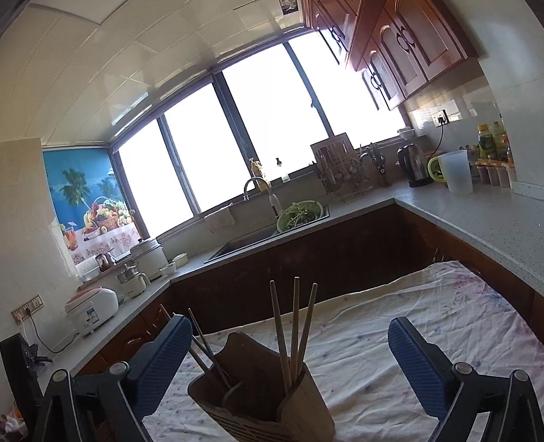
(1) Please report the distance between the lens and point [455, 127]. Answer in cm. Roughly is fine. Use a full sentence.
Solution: Point [455, 127] is at a depth of 100 cm.
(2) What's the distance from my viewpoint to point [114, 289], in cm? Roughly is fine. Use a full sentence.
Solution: The camera sees point [114, 289] at a depth of 150 cm.
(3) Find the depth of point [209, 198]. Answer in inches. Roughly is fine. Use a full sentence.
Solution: The distance between the lens and point [209, 198] is 83 in.
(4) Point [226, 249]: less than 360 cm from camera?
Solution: Yes
